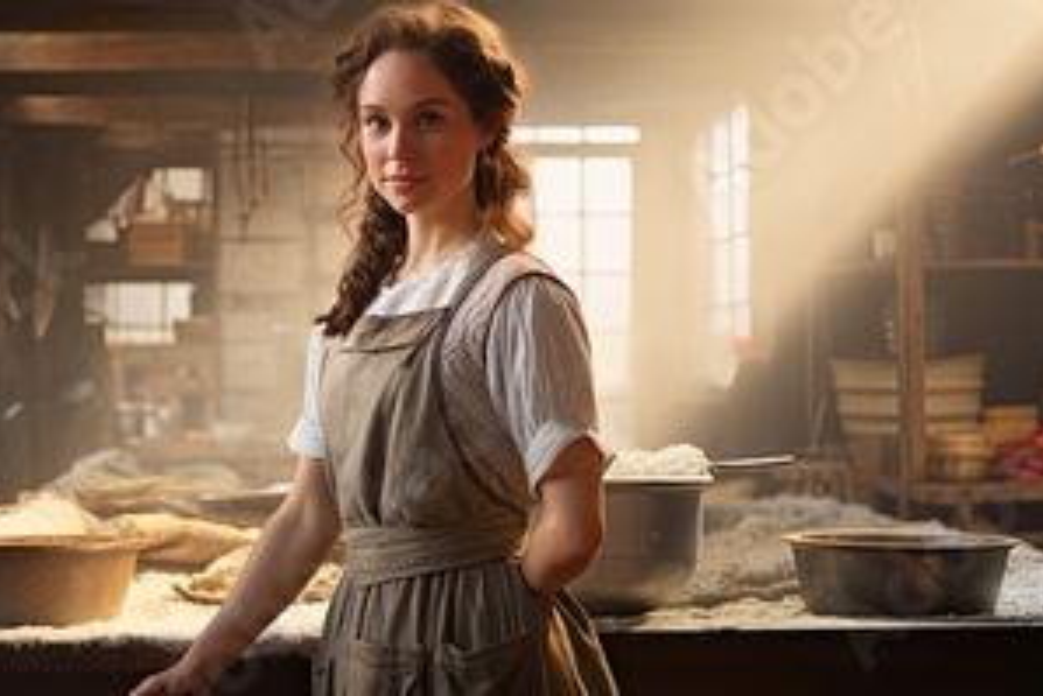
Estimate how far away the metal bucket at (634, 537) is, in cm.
288.7
